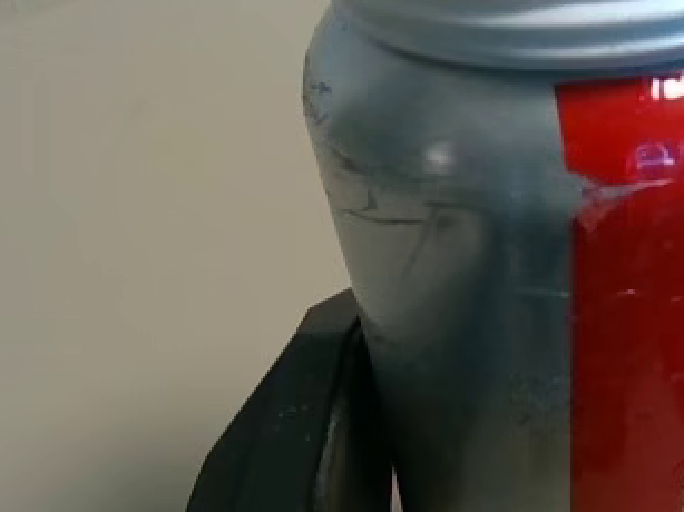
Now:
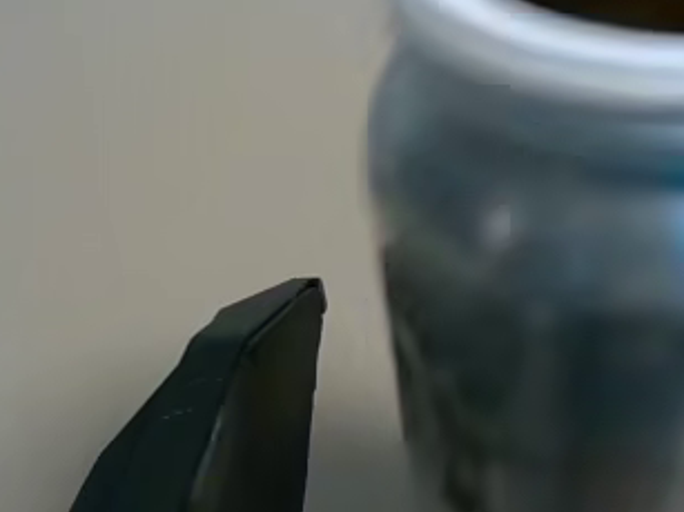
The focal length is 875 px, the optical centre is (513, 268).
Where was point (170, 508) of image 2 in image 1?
on the gripper
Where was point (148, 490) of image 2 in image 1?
on the gripper
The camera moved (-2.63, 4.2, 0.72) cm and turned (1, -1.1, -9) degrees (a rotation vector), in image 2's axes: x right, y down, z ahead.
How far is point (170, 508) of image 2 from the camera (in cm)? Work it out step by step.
Same point in image 1: it moves with the camera, so can't triangulate
Depth by eye ≈ 7.8 cm
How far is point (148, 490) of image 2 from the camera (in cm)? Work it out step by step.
Same point in image 1: it moves with the camera, so can't triangulate
Depth by eye ≈ 8.0 cm
